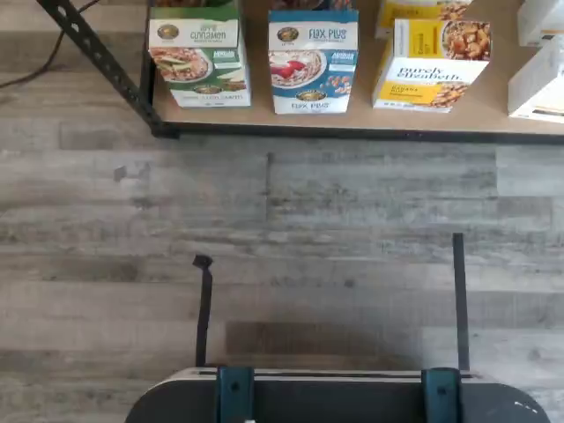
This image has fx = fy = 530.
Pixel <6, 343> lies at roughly ninety-six centimetres from the camera.
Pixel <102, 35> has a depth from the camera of one hundred three centimetres.
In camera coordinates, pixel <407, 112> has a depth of ninety-two centimetres.
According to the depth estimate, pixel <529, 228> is ninety-six centimetres from the camera.
